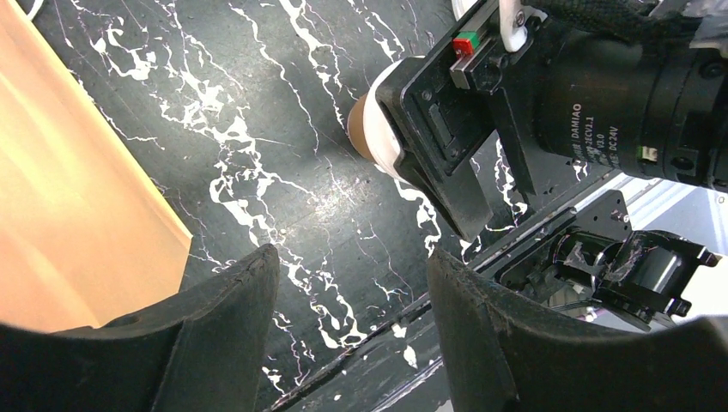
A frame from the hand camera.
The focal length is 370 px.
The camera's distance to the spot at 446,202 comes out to 17.1 cm.
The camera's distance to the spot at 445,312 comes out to 12.0 cm.
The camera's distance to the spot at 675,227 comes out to 51.2 cm.
